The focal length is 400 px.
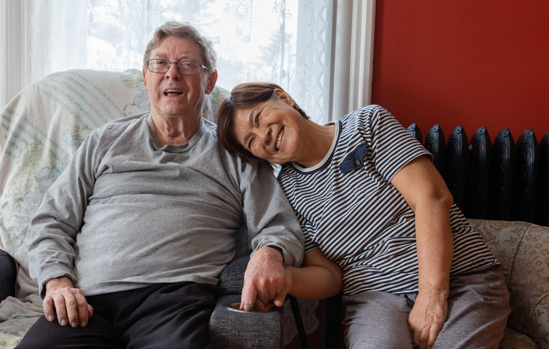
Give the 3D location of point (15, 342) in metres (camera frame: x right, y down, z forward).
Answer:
(-0.69, 0.45, 1.06)

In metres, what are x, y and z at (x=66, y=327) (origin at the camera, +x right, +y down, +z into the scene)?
(-0.53, 0.39, 1.00)

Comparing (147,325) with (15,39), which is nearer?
(147,325)

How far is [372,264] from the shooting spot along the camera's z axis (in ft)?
4.03

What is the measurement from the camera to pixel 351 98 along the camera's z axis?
205 cm

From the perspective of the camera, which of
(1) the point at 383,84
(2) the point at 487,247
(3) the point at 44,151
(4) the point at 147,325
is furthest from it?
(1) the point at 383,84

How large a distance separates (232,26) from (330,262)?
121 centimetres

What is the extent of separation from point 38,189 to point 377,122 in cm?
124

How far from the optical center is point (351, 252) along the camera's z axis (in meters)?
1.27

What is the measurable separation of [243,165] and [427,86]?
3.80 feet

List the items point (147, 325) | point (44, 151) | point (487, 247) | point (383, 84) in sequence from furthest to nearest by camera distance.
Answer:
point (383, 84), point (44, 151), point (487, 247), point (147, 325)

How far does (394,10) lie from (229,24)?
2.78 ft

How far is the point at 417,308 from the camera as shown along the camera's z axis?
3.61ft

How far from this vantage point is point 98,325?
1.04m

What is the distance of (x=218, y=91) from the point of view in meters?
1.73

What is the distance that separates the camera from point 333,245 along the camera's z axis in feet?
4.20

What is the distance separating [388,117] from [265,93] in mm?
425

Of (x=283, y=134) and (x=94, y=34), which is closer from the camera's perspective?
(x=283, y=134)

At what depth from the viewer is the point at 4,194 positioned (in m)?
1.47

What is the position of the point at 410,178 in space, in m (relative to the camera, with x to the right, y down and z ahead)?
(0.41, 0.01, 1.21)

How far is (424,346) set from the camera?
3.48ft

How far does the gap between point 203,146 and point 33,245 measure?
2.02 feet
